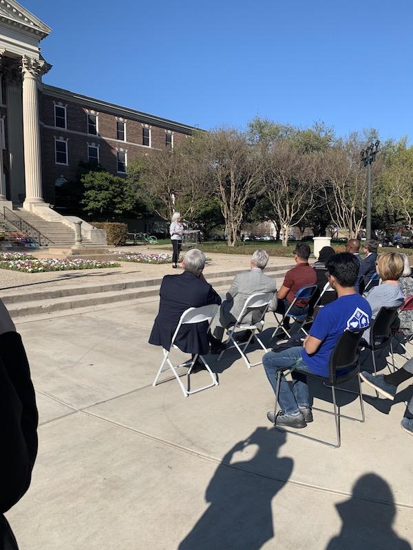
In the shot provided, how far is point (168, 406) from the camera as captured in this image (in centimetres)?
416

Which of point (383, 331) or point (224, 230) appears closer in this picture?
point (383, 331)

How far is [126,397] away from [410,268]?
169 inches

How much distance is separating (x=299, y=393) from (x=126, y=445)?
1573 millimetres

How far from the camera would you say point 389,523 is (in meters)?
2.51

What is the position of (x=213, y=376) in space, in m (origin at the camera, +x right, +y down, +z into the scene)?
(0.08, 1.10, 4.71)

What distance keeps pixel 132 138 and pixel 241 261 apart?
33754mm

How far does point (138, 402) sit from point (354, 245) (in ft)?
18.3

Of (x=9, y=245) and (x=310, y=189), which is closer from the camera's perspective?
(x=9, y=245)

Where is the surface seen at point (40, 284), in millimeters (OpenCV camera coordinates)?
(-4104, 229, 10766)

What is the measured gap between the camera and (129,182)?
4147 cm

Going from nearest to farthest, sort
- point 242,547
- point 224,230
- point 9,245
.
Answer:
point 242,547 → point 9,245 → point 224,230

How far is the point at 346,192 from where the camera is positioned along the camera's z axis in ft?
113

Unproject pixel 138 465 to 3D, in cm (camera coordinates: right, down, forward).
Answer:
(-48, 135, 310)

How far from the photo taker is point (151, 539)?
2.37 meters

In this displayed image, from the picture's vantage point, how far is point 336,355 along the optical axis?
137 inches

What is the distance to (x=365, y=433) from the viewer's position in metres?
3.65

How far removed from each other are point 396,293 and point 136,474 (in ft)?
11.7

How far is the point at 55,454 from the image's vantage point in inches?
127

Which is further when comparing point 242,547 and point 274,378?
point 274,378

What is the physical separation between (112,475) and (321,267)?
18.1ft

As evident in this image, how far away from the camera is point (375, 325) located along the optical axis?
4.70 metres

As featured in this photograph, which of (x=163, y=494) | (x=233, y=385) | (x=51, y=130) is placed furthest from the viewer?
(x=51, y=130)
